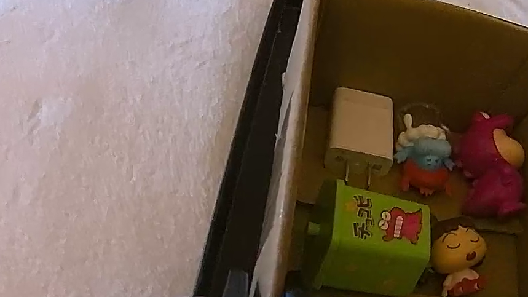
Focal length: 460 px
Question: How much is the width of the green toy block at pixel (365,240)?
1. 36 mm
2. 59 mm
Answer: 2

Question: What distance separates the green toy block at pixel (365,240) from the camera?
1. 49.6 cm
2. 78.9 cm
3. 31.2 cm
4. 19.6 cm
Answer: 4

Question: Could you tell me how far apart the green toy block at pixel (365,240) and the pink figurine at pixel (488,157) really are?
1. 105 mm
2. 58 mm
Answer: 1

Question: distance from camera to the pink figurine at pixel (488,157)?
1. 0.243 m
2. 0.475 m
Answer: 1

